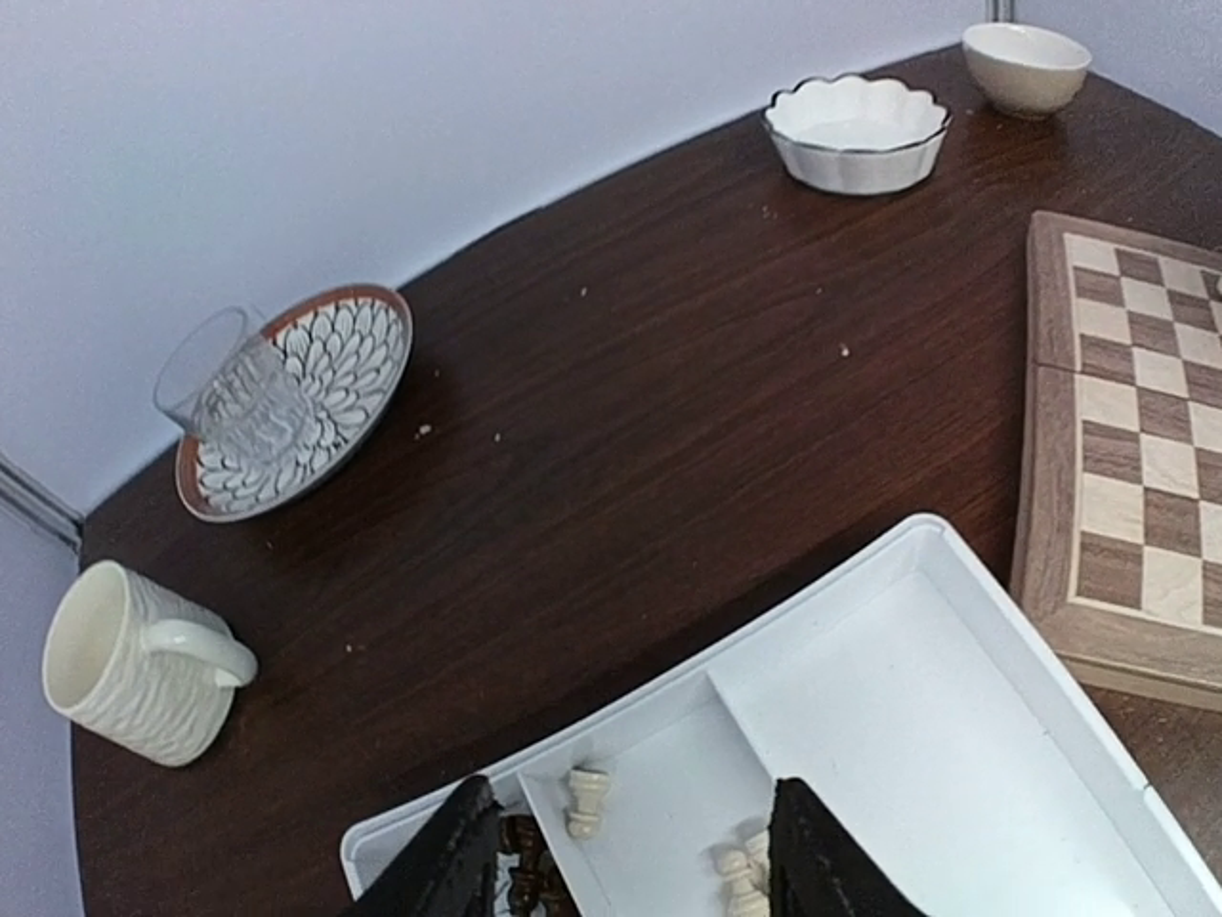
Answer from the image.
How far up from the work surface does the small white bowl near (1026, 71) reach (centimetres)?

6.4

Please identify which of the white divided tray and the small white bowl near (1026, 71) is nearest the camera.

white divided tray

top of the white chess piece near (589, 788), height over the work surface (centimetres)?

1.8

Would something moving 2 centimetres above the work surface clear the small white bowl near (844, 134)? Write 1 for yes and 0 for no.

0

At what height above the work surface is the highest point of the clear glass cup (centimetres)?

9.8

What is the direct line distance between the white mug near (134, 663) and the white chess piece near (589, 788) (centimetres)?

23.3

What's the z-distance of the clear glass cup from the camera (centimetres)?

33.0

